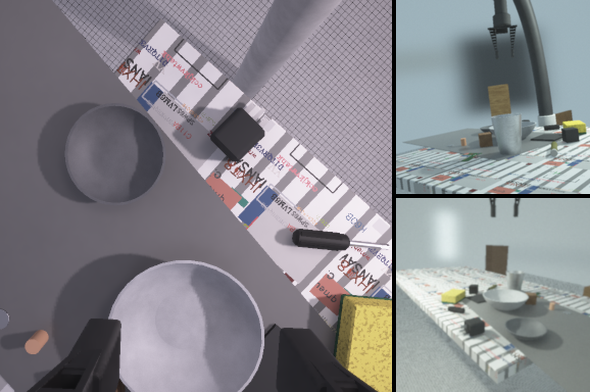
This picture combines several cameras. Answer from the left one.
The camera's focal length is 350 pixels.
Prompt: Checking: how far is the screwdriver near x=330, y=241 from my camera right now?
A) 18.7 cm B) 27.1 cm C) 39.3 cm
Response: C

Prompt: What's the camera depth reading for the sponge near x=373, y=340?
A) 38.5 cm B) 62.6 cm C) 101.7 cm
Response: A

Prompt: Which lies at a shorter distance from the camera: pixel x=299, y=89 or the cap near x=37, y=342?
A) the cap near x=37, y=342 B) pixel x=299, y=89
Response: A

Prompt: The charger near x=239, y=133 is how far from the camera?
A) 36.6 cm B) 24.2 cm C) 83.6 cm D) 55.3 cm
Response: A

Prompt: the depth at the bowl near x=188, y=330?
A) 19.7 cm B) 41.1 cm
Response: B

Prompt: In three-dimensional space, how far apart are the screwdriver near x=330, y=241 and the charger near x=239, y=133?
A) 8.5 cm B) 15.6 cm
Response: B

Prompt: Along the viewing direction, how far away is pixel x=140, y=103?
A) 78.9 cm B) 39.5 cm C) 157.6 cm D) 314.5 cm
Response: B

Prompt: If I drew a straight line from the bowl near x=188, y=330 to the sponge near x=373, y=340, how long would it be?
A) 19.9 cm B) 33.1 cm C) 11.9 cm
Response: A

